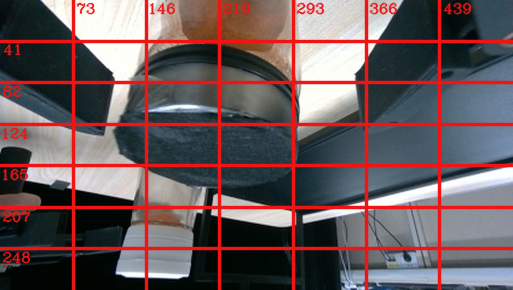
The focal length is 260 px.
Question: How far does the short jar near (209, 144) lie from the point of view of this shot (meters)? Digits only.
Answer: 0.078

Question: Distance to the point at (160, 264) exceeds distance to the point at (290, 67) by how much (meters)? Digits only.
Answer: 0.115

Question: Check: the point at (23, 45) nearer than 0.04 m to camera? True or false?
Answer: False

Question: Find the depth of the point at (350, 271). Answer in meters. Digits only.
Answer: 1.678

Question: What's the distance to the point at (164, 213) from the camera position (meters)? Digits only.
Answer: 0.223

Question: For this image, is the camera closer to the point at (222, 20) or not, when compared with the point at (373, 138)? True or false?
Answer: True

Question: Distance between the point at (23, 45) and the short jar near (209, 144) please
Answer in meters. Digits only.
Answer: 0.052

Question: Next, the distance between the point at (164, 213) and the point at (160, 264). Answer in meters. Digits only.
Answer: 0.040

